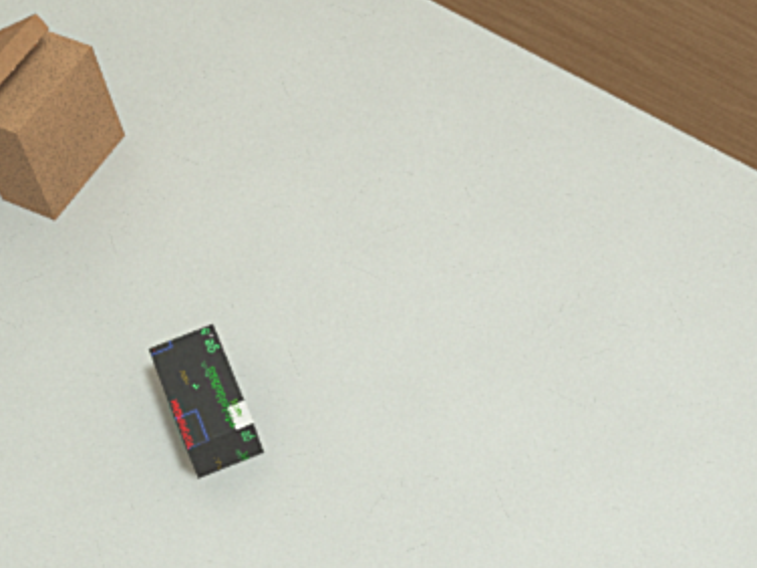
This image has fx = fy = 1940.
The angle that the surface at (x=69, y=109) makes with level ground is 90 deg.
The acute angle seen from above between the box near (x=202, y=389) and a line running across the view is 70 deg.
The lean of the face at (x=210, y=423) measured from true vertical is 89 deg.
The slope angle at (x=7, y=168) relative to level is 90 deg.
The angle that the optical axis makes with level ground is 51 deg.
